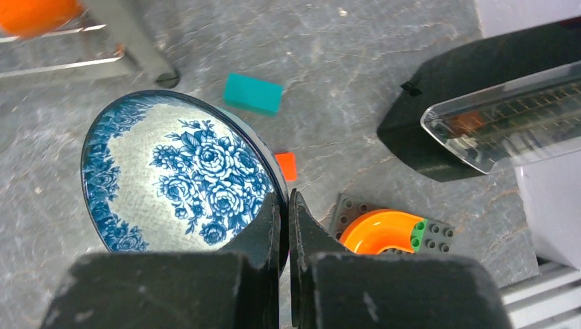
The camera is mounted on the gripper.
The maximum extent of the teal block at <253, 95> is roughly 49 millimetres.
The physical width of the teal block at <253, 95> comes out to 28 millimetres.
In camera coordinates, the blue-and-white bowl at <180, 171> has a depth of 183 millimetres.
